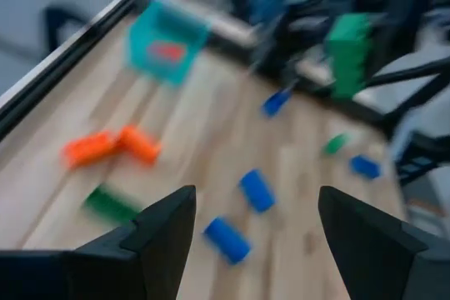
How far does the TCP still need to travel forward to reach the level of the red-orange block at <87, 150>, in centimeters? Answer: 25.1 cm.
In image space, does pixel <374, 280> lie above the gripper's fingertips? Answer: No.
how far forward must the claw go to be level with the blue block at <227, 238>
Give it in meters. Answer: 0.208 m.
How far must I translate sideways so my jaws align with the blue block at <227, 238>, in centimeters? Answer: Left: 2.4 cm.
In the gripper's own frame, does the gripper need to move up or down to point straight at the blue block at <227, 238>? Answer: Down.
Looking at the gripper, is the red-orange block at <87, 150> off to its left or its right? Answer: Left.
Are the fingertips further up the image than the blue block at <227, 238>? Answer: Yes.
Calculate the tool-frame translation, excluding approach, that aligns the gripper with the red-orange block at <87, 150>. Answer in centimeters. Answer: Left: 21.8 cm, then down: 6.8 cm.
